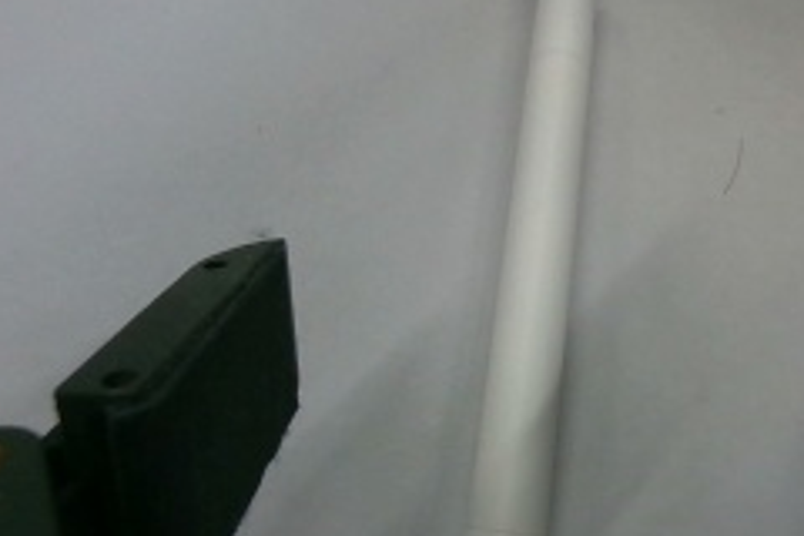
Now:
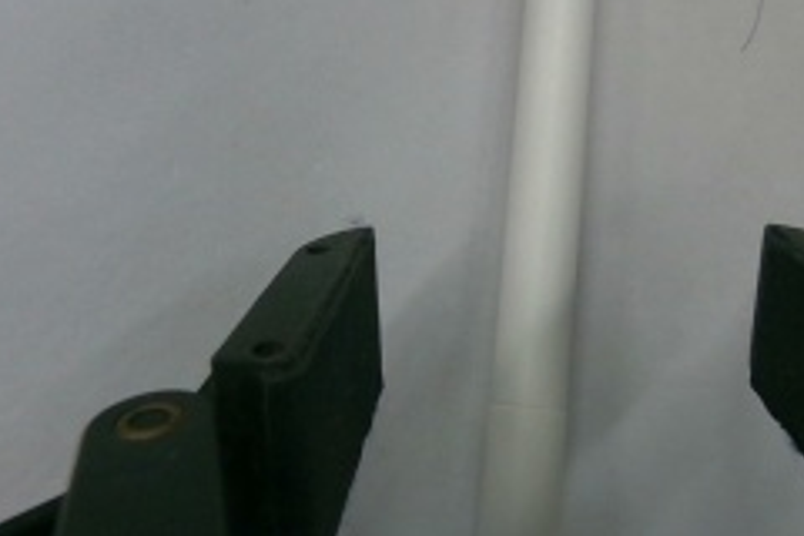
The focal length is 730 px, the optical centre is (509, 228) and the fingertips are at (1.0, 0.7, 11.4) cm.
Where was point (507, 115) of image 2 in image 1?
[496, 243]
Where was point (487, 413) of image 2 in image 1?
out of view
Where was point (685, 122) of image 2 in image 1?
[670, 256]
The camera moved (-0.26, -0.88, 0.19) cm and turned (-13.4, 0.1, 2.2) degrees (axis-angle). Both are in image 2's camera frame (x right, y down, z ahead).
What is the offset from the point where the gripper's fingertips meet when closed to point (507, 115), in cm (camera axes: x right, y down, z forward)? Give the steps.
In image 1: (496, 243)
Lens distortion: small
Without the rotation = (496, 243) rotated by (13.4, -0.1, -2.2) degrees = (492, 70)
Shift in y = 70 - 115 = -45 px
Pixels from centre = 70 - 228 = -158 px
Depth = (focal length * move down - pixels from centre * move ahead) / shift = (730 * (-0.88) - (-158) * 0.19) / (-45) = (-642.4 - (-30.02)) / (-45) = -612.38 / (-45) = 13.6 cm
Right of the camera = (x - centre x) * depth / focal length = (507 - 509) * 13.6 / 730 = 0.0 cm
Down from the camera = (y - centre y) * depth / focal length = (115 - 228) * 13.6 / 730 = -2.1 cm
From the fingertips = (right, down, depth) - fingertips = (0.0, -2.1, 13.6) - (1.0, 0.7, 11.4) = (-1.0, -2.8, 2.2) cm
Between the fingers? no
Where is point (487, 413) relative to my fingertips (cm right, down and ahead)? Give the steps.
In image 1: out of view, so can't triangulate
Estimated depth ~ 11.9 cm
Right of the camera = (x - centre x) * depth / focal length = (487 - 509) * 11.9 / 730 = -0.4 cm
Down from the camera = (y - centre y) * depth / focal length = (413 - 228) * 11.9 / 730 = 3.0 cm
From the fingertips = (right, down, depth) - fingertips = (-0.4, 3.0, 11.9) - (1.0, 0.7, 11.4) = (-1.4, 2.3, 0.5) cm
Between the fingers? no
